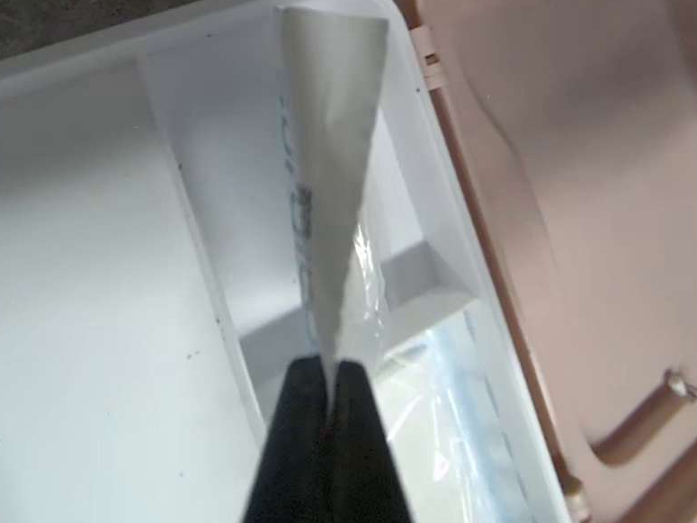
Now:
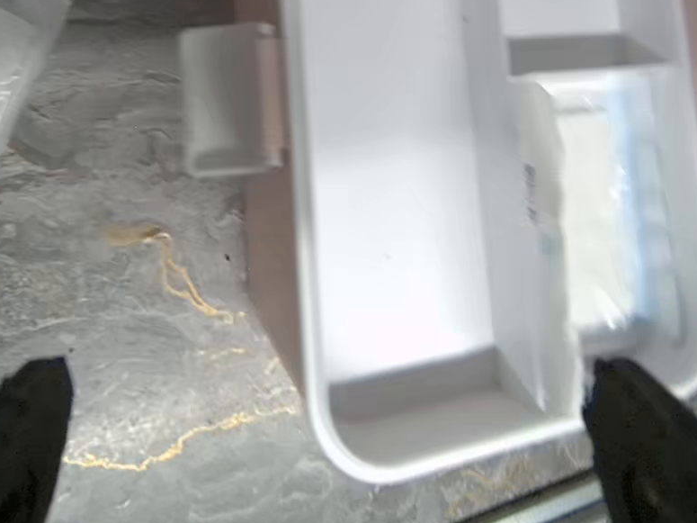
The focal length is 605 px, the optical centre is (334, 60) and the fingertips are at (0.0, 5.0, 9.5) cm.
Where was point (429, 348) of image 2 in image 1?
out of view
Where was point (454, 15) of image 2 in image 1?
[206, 319]
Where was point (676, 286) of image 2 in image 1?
out of view
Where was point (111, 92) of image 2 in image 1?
out of view
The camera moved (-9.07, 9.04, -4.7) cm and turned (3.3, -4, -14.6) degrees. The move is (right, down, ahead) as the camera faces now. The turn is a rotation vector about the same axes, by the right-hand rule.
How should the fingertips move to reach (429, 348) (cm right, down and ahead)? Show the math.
In image 1: out of view, so can't triangulate
Depth ≈ 21.0 cm
Right of the camera ≈ 3.3 cm
Down from the camera ≈ 9.4 cm
From the fingertips = (right, down, depth) − fingertips = (3.3, 9.4, 21.0) − (0.0, 5.0, 9.5) = (3.3, 4.4, 11.5) cm
Between the fingers? no
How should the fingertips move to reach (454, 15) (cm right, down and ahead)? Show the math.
In image 1: (206, 319)
Lens distortion: small
With the camera's turn undone = (206, 319) rotated by (-3.3, 4, 14.6) degrees = (181, 320)
Parallax in y = 320 − 15 = 305 px
Pixels from centre = 320 − 60 = 260 px
Depth = (focal length × move down − pixels from centre × move ahead) / parallax = (605 × 9.04 − 260 × (-4.7)) / 305 = (5469.2 − (-1222)) / 305 = 6691.2 / 305 = 21.9 cm
Right of the camera = (x − centre x) × depth / focal length = (454 − 334) × 21.9 / 605 = 4.3 cm
Down from the camera = (y − centre y) × depth / focal length = (15 − 60) × 21.9 / 605 = -1.6 cm
From the fingertips = (right, down, depth) − fingertips = (4.3, -1.6, 21.9) − (0.0, 5.0, 9.5) = (4.3, -6.6, 12.4) cm
Between the fingers? no
